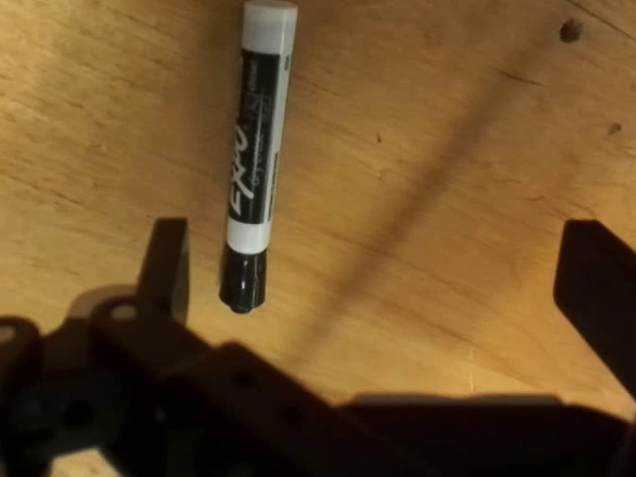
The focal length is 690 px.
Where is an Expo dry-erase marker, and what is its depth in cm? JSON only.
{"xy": [260, 154], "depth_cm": 23.7}
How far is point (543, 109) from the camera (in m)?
0.270
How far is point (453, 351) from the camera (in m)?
0.309
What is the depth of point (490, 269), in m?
0.294
